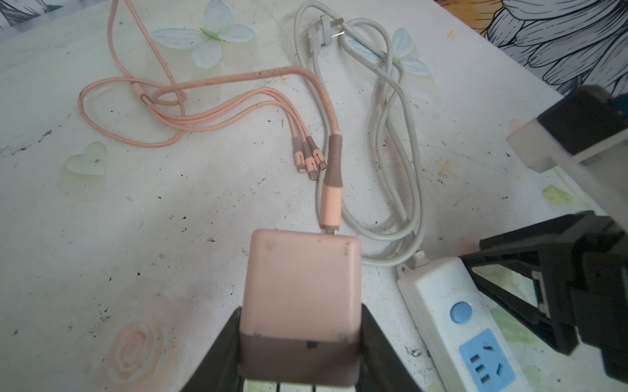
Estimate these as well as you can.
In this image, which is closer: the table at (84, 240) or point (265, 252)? point (265, 252)
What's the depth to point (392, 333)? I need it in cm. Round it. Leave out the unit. 20
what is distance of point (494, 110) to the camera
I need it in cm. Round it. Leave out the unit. 32
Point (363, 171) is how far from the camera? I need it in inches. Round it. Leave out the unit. 10
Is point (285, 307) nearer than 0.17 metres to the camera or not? yes
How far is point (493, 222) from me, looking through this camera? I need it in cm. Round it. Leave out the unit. 26
